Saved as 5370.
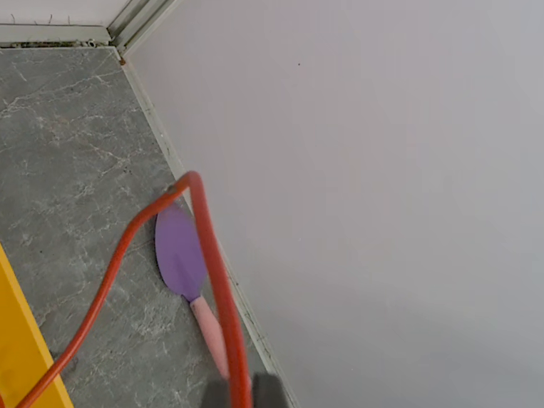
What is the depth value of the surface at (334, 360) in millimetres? The depth of the surface at (334, 360) is 633 mm.
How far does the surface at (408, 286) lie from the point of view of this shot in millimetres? Measured from the camera, the surface at (408, 286) is 559 mm away.
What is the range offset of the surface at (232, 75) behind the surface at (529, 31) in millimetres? Along the depth axis, the surface at (232, 75) lies beyond the surface at (529, 31) by 156 mm.
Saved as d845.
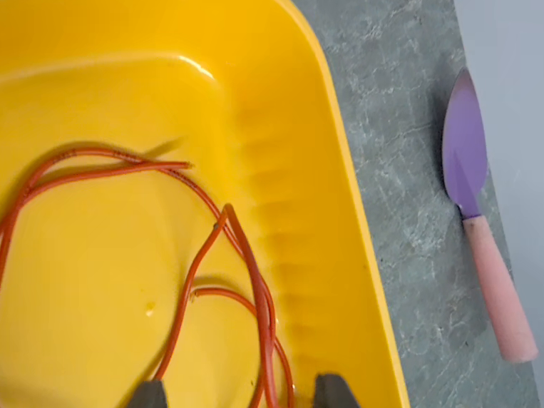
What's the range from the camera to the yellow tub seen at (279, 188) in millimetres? The yellow tub seen at (279, 188) lies at roughly 240 mm from the camera.
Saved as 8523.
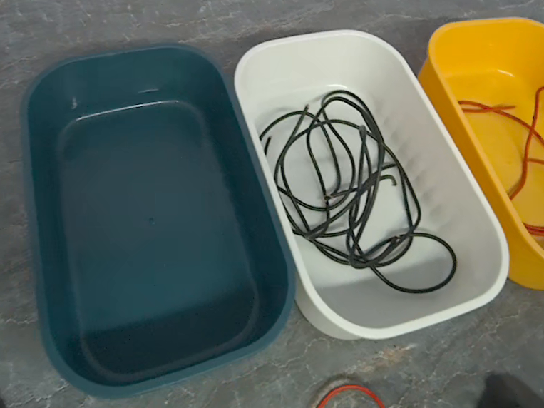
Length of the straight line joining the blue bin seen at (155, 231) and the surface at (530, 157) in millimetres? The vector from the blue bin seen at (155, 231) to the surface at (530, 157) has a length of 372 mm.
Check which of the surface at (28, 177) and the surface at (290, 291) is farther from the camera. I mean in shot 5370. Of the pair the surface at (28, 177) and the surface at (290, 291), the one farther out is the surface at (290, 291).
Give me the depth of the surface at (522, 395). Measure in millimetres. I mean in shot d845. The surface at (522, 395) is at a depth of 449 mm.
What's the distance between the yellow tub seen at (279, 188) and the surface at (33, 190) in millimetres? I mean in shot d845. The estimated distance from the surface at (33, 190) to the yellow tub seen at (279, 188) is 113 mm.
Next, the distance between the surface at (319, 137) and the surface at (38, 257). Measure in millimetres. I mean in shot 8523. A straight line from the surface at (319, 137) to the surface at (38, 257) would be 266 mm long.
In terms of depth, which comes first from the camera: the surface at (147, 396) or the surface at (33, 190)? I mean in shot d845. In the comparison between the surface at (147, 396) and the surface at (33, 190), the closer to the camera is the surface at (147, 396).
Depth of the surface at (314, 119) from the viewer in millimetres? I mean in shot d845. The camera is separated from the surface at (314, 119) by 213 mm.
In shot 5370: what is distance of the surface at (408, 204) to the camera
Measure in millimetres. Measured from the camera, the surface at (408, 204) is 531 mm away.
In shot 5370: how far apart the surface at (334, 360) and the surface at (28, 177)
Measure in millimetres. distance from the surface at (334, 360) to the surface at (28, 177) is roughly 413 mm
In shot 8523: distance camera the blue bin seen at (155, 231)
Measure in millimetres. The estimated depth of the blue bin seen at (155, 231) from the camera is 390 mm.
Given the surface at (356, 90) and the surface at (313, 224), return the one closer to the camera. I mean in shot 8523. Of the surface at (356, 90) and the surface at (313, 224), the lower depth value goes to the surface at (313, 224).
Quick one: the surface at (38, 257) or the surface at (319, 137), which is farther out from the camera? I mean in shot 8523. Looking at the surface at (319, 137) and the surface at (38, 257), the one further back is the surface at (319, 137).
